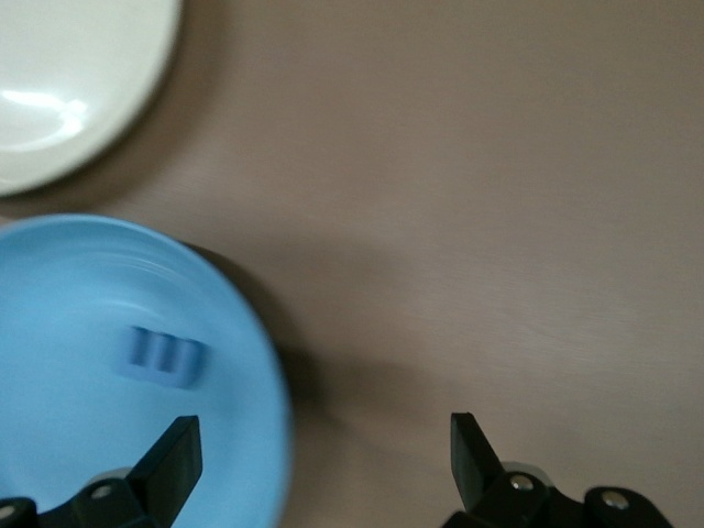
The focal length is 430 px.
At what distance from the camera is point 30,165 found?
213 mm

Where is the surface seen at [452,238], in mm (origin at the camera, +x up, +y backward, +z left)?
(13, -207, -48)

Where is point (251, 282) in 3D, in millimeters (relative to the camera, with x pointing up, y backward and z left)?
(-8, -212, 51)

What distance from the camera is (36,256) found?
199 millimetres

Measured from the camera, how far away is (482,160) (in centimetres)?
20.8

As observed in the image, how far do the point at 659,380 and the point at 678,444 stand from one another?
31 mm

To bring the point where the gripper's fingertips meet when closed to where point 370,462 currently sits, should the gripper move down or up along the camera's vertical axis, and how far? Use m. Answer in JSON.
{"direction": "down", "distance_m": 0.035}

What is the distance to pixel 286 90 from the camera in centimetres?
21.5

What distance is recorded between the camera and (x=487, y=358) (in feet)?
0.669

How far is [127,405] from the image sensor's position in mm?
208

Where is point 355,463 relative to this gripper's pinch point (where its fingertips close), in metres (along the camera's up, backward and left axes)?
(-0.036, -0.041, -0.012)

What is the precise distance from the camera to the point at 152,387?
20.8 cm

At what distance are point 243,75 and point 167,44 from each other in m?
0.039

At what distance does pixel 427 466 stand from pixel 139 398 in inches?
5.68

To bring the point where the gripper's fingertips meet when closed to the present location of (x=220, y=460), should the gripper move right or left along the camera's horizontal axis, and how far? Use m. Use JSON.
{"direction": "left", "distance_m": 0.053}

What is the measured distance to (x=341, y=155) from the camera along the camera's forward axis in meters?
0.212

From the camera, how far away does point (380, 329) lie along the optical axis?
0.207 m

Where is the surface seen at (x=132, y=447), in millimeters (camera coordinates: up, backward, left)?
(-89, -206, 108)

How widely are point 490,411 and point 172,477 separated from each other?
0.467 ft

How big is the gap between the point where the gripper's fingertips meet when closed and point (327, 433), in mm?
48

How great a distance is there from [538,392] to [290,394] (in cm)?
11.9

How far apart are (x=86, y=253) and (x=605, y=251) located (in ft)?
0.813
